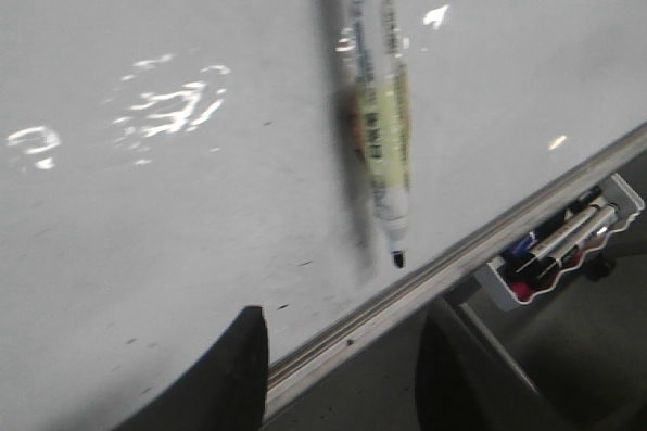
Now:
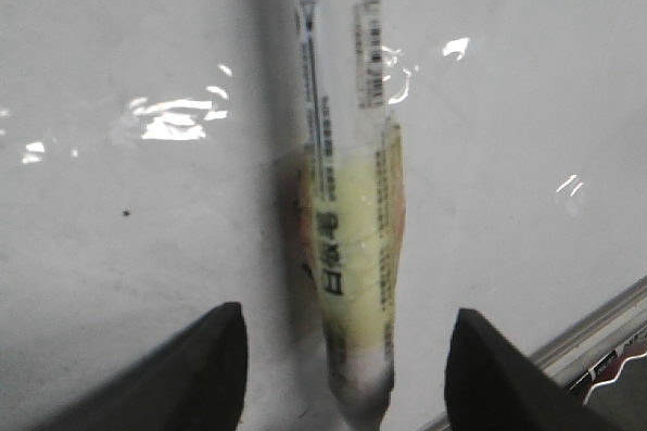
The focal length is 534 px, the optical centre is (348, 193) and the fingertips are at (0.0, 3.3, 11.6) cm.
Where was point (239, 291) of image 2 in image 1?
[322, 168]
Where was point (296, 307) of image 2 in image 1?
[352, 179]
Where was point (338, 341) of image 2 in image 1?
[379, 185]
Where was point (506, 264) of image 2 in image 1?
[474, 155]
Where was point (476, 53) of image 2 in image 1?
[447, 21]
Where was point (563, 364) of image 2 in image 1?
[519, 223]
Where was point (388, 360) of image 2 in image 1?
[407, 194]
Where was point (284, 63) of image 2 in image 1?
[339, 38]
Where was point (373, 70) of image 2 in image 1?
[391, 33]
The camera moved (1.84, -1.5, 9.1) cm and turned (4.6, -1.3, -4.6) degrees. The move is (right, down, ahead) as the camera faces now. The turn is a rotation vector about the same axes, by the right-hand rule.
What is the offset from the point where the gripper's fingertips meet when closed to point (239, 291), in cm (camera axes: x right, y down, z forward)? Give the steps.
In image 1: (322, 168)
Lens distortion: small
With the camera's turn undone = (322, 168) rotated by (-4.6, 1.3, 4.6) degrees = (335, 209)
Shift in x = 335 − 239 = 96 px
Pixels from centre = 335 − 348 = -13 px
Depth = (focal length × move right − pixels from centre × move ahead) ÷ shift = (534 × 1.84 − (-13) × 9.1) ÷ 96 = (982.56 − (-118.3)) ÷ 96 = 1100.86 ÷ 96 = 11.5 cm
Right of the camera = (x − centre x) × depth ÷ focal length = (239 − 348) × 11.5 ÷ 534 = -2.3 cm
Down from the camera = (y − centre y) × depth ÷ focal length = (291 − 193) × 11.5 ÷ 534 = 2.1 cm
From the fingertips = (right, down, depth) − fingertips = (-2.3, 2.1, 11.5) − (0.0, 3.3, 11.6) = (-2.3, -1.2, -0.1) cm
If I closed now, would that point be between the fingertips? maybe
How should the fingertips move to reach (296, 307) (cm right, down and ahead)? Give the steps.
In image 1: (352, 179)
Lens distortion: small
With the camera's turn undone = (352, 179) rotated by (-4.6, 1.3, 4.6) degrees = (364, 223)
Shift in y = 223 − 307 = -84 px
Pixels from centre = 223 − 193 = 30 px
Depth = (focal length × move down − pixels from centre × move ahead) ÷ shift = (534 × (-1.5) − 30 × 9.1) ÷ (-84) = (-801 − 273) ÷ (-84) = -1074 ÷ (-84) = 12.8 cm
Right of the camera = (x − centre x) × depth ÷ focal length = (296 − 348) × 12.8 ÷ 534 = -1.2 cm
Down from the camera = (y − centre y) × depth ÷ focal length = (307 − 193) × 12.8 ÷ 534 = 2.7 cm
From the fingertips = (right, down, depth) − fingertips = (-1.2, 2.7, 12.8) − (0.0, 3.3, 11.6) = (-1.2, -0.6, 1.2) cm
If I closed now, would that point be between the fingertips? maybe
